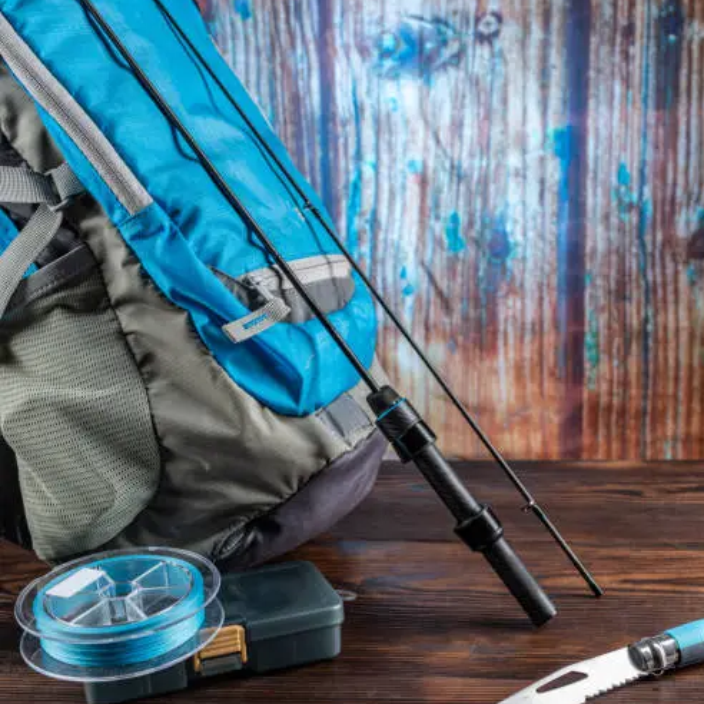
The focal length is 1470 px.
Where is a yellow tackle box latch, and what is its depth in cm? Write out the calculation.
Location: (222, 653)
Edges: (196, 671), (245, 633)
Size in pixels = √((245 − 196)² + (671 − 633)²) = 62 px
True size ≈ 3.2 cm
Depth = focal length × true size ÷ size in pixels = 1470 × 3.2 ÷ 62 = 75.9 cm
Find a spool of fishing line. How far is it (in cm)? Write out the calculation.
Location: (119, 614)
Edges: (22, 637), (218, 591)
Size in pixels = √((218 − 22)² + (637 − 591)²) = 201 px
True size ≈ 10.3 cm
Depth = focal length × true size ÷ size in pixels = 1470 × 10.3 ÷ 201 = 75.3 cm
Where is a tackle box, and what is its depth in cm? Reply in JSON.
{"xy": [251, 633], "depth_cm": 75.8}
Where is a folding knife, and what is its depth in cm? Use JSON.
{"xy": [673, 651], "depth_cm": 76.4}
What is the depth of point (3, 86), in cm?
79.6
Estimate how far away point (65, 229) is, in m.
0.799
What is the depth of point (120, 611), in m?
0.758
